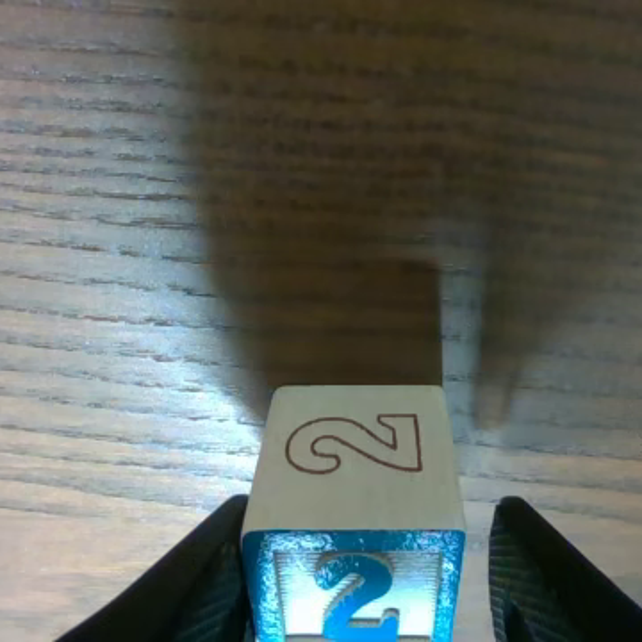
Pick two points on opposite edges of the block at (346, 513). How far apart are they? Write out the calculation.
Actual size ≈ 2.9 cm
Edge pixels: (246, 513), (462, 513)
Apparent size = 462 − 246 = 216 px
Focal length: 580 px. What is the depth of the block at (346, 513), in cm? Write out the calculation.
Distance from the camera = focal length × actual size / apparent size = 580 × 2.9 / 216 = 7.8 cm
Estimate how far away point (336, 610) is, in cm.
8.1
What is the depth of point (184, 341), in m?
0.097
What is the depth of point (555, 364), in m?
0.100
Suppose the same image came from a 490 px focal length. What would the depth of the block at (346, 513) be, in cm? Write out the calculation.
Distance from the camera = focal length × actual size / apparent size = 490 × 2.9 / 216 = 6.6 cm
